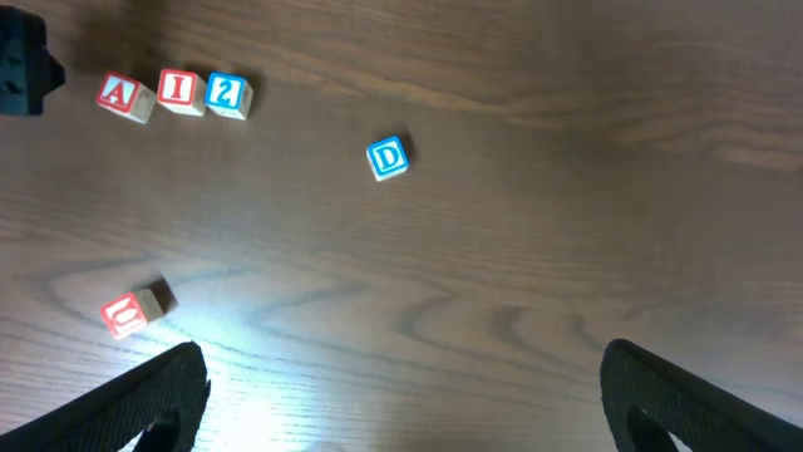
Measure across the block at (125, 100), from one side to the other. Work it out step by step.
Actual span ≈ 3.1 cm
Edge pixels: (119, 115), (133, 81)
Apparent span = √((133 - 119)² + (115 - 81)²) = 37 px
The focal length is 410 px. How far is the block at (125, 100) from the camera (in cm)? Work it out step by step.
Distance from the camera = focal length × actual span / apparent span = 410 × 3.1 / 37 = 34.4 cm
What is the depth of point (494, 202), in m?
0.401
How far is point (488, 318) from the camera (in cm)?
39.6
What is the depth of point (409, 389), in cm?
38.6
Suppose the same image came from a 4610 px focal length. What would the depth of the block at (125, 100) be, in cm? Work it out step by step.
Distance from the camera = focal length × actual span / apparent span = 4610 × 3.1 / 37 = 386.2 cm
